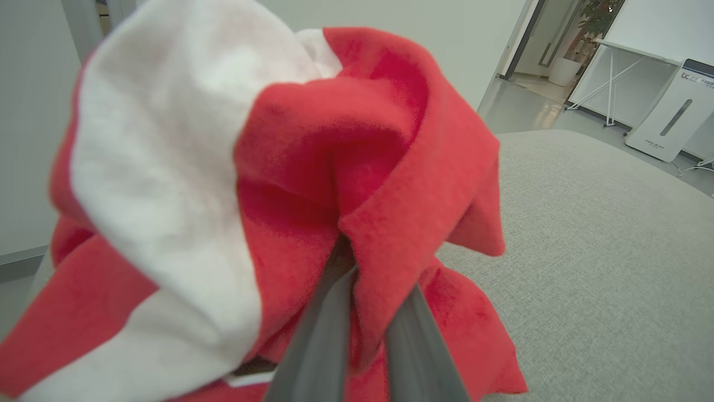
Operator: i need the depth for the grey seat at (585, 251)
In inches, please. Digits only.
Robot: 9.4
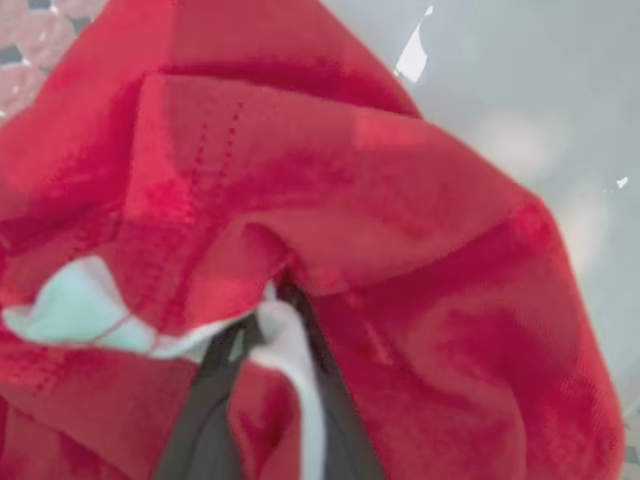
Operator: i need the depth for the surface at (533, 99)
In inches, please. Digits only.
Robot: 7.0
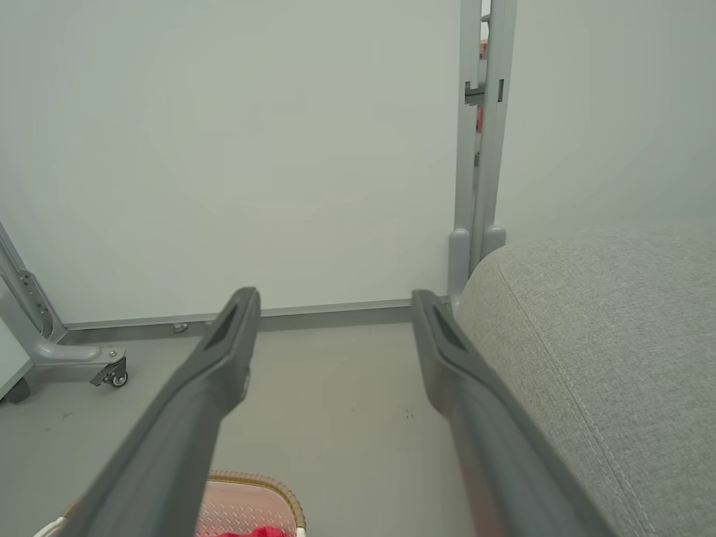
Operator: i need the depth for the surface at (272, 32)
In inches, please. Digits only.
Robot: 22.4
